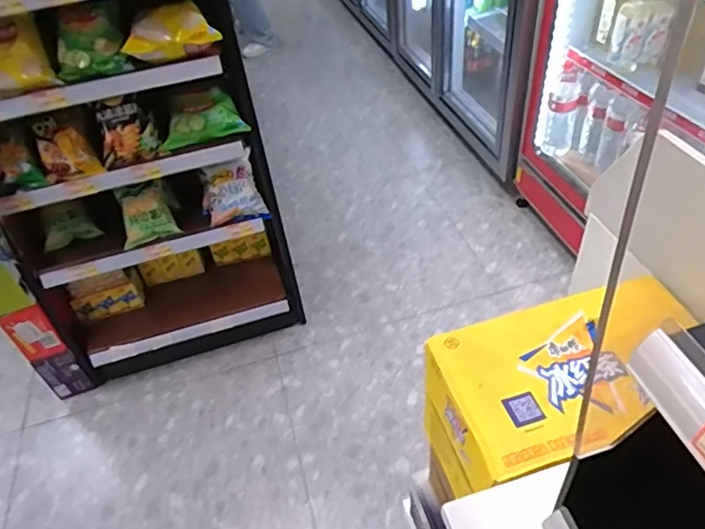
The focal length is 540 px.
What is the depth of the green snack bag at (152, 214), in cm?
152.6
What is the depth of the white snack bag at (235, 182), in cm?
154.0
